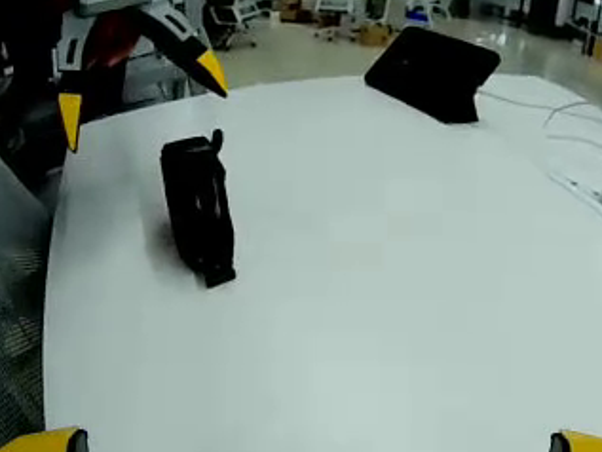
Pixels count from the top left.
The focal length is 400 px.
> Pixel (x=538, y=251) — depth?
329 mm
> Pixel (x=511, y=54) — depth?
3669 mm
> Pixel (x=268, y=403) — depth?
216 mm
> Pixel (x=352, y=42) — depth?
3827 mm
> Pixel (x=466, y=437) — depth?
194 mm
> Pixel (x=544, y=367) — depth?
229 mm
